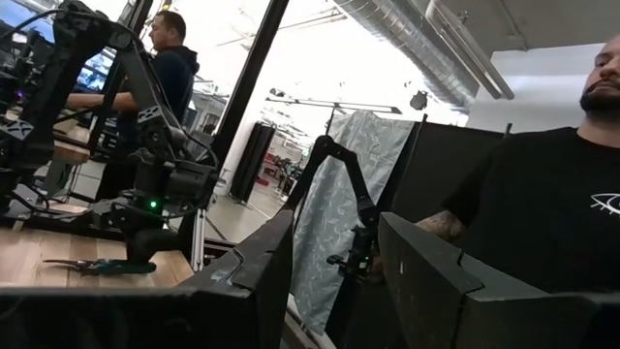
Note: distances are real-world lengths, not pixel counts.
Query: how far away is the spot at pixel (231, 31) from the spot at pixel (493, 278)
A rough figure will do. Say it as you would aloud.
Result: Five hundred six centimetres
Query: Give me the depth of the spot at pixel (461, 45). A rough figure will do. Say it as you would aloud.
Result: Two hundred fifty-two centimetres
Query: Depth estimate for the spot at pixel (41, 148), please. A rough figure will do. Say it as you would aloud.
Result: Fifty-seven centimetres
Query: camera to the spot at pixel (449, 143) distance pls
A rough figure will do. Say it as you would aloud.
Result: One hundred eighty-eight centimetres
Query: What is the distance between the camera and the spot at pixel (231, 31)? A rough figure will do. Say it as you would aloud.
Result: Four hundred forty-nine centimetres
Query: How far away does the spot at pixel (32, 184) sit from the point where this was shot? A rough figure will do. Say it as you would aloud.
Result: Sixty-four centimetres
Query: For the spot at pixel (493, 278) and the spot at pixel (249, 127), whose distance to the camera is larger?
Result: The spot at pixel (249, 127)
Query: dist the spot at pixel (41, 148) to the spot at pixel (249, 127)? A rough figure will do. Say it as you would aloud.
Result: Five hundred two centimetres
